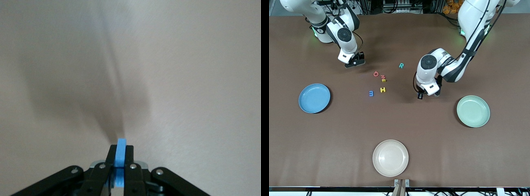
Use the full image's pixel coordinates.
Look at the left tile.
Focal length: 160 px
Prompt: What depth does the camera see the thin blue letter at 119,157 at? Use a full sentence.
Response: From the lens, the thin blue letter at 119,157 is about 13.2 cm away.

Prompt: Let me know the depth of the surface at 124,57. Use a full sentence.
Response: The distance between the lens and the surface at 124,57 is 17.4 cm.

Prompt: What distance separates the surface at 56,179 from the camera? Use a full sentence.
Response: The distance from the camera to the surface at 56,179 is 10.0 cm.

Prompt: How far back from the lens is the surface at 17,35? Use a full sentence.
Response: From where the picture was taken, the surface at 17,35 is about 16.9 cm away.

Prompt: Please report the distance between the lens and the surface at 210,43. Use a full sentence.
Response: The estimated depth of the surface at 210,43 from the camera is 17.4 cm.

